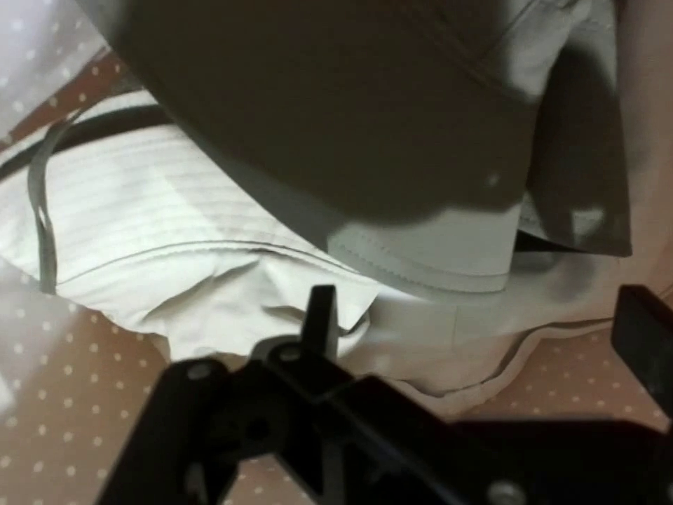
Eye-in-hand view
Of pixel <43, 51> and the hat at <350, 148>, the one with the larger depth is pixel <43, 51>.
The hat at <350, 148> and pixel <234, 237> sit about 9.7 centimetres from each other.
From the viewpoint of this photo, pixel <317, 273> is 25.8 centimetres away.
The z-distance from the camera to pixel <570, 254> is 22.0 centimetres.
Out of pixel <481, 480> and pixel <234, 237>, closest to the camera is pixel <481, 480>.
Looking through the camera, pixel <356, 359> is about 31.4 centimetres away.
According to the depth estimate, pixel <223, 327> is 26.5 centimetres from the camera.
